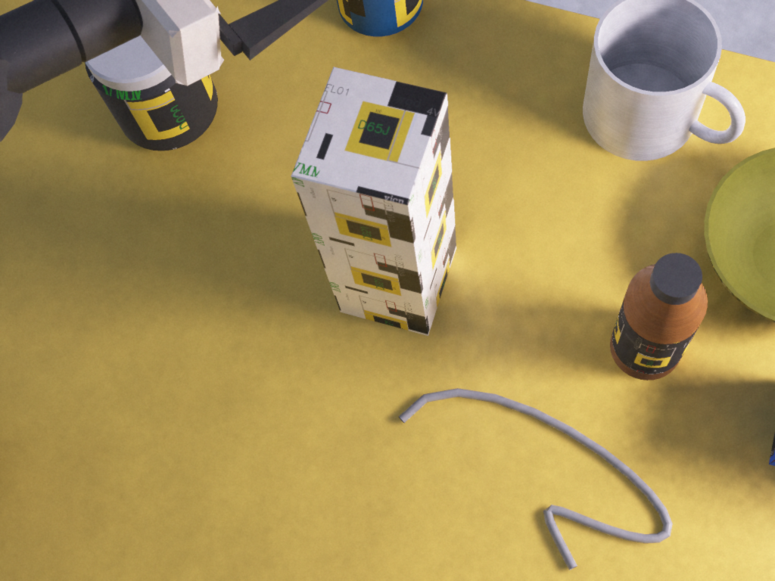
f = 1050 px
What depth would a depth sensor at the camera report for the box at x=381, y=197?
A) 86.5cm
B) 59.4cm
B
Which is closer to the camera if you compare the bottle at x=658, y=317 and the mug at x=657, y=63?
A) the bottle
B) the mug
A
Distance from camera: which is greater, pixel x=138, y=125 or pixel x=709, y=0?
A) pixel x=138, y=125
B) pixel x=709, y=0
B
What is the depth value of pixel x=104, y=411?
A) 79.8cm
B) 163.9cm
A
What's the length of the vector from the mug at x=657, y=63 to the box at x=381, y=197?
A) 78.9cm
B) 37.2cm
B
Estimate the true distance between pixel x=709, y=0 and the bottle at x=658, y=317.
A) 53.0cm
B) 116.2cm
B
Camera-to-pixel x=175, y=322 range?
A) 143.5cm
B) 82.0cm
C) 46.9cm
B
